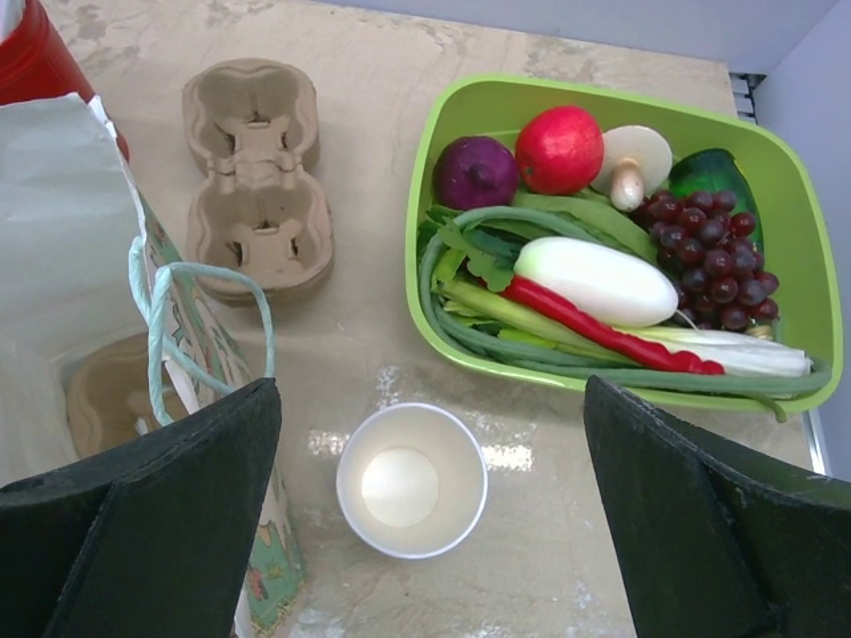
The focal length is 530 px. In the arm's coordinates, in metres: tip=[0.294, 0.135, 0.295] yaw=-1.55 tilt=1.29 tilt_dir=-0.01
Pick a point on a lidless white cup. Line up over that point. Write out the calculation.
Lidless white cup: at (412, 472)
Spot straight below the gripper: (396, 494)
Offset right in the picture ≈ 0.011 m
Offset up in the picture ≈ 0.017 m
Picture right, in the arm's axes = (cos(yaw), sin(yaw)) = (cos(-1.55), sin(-1.55)) = (0.021, -1.000)
Picture up, in the arm's axes = (-sin(yaw), cos(yaw)) = (1.000, 0.021)
Move = offset right × picture right + offset up × picture up = 0.011 × (0.021, -1.000) + 0.017 × (1.000, 0.021) = (0.017, -0.011) m
Goal = tip + move = (0.294, 0.135) + (0.017, -0.011) = (0.311, 0.124) m
Length of the move = √(0.017² + (-0.011)²) = 0.02025 m
Already lined up (within 0.02 m)? 0.02025 ≥ 0.02, so no
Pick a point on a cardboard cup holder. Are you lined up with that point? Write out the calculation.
Cardboard cup holder: at (258, 213)
Spot straight below the gripper: (396, 494)
Offset right in the picture ≈ -0.121 m
Offset up in the picture ≈ 0.213 m
Picture right, in the arm's axes = (cos(yaw), sin(yaw)) = (cos(-1.55), sin(-1.55)) = (0.021, -1.000)
Picture up, in the arm's axes = (-sin(yaw), cos(yaw)) = (1.000, 0.021)
Move = offset right × picture right + offset up × picture up = -0.121 × (0.021, -1.000) + 0.213 × (1.000, 0.021) = (0.210, 0.125) m
Goal = tip + move = (0.294, 0.135) + (0.210, 0.125) = (0.504, 0.260) m
Length of the move = √(0.210² + 0.125²) = 0.244 m
Lined up (within 0.02 m)? 0.244 ≥ 0.02, so no
